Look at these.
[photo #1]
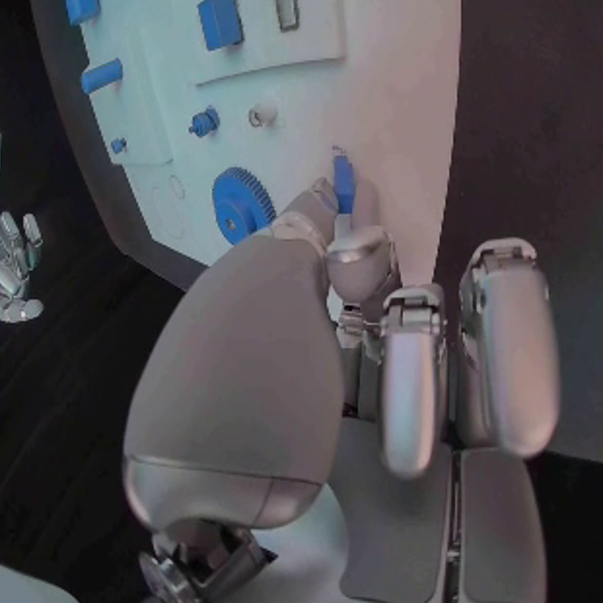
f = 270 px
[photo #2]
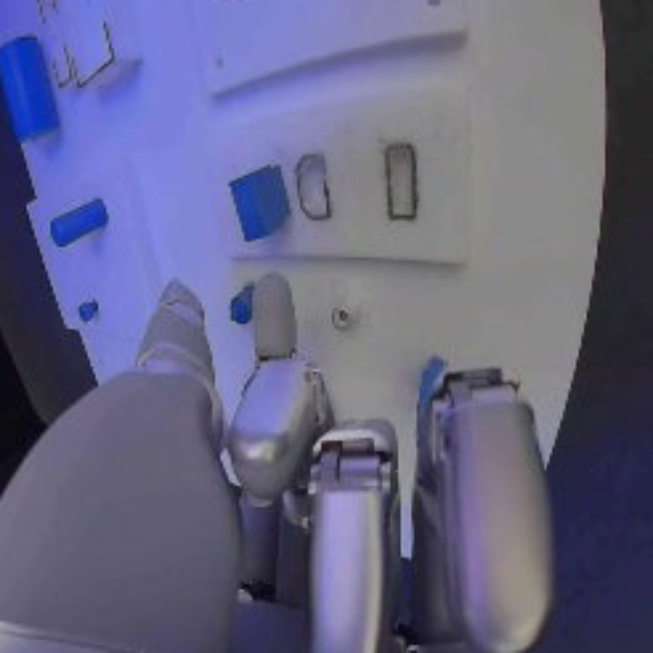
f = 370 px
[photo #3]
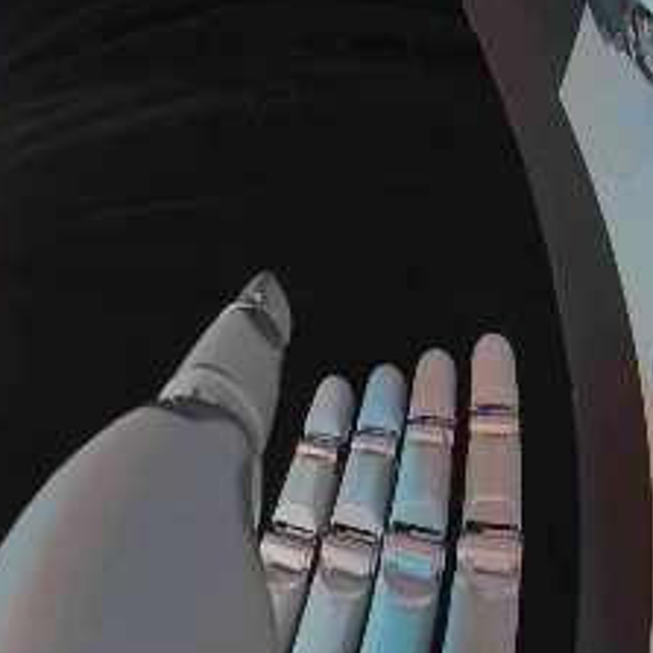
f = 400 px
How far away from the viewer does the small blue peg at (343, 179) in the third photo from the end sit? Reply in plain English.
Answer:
Looking through the camera, the small blue peg at (343, 179) in the third photo from the end is about 5.0 in away.
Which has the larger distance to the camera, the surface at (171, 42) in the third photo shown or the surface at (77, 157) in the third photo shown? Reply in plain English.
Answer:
Comparing the surface at (77, 157) in the third photo shown and the surface at (171, 42) in the third photo shown, the more distant object is the surface at (171, 42) in the third photo shown.
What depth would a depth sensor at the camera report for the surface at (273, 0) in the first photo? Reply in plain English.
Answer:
The camera is separated from the surface at (273, 0) in the first photo by 3.8 in.
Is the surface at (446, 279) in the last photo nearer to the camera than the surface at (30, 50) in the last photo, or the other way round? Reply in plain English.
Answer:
Comparing how far the surface at (30, 50) in the last photo and the surface at (446, 279) in the last photo are from the camera, the nearer is the surface at (446, 279) in the last photo.
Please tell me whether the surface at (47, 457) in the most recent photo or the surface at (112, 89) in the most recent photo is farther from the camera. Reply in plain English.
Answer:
In terms of distance to the camera, between the surface at (47, 457) in the most recent photo and the surface at (112, 89) in the most recent photo the larger belongs to the surface at (112, 89) in the most recent photo.
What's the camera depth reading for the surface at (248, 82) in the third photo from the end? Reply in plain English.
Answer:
Seen from the camera, the surface at (248, 82) in the third photo from the end lies at a depth of 5.4 in.
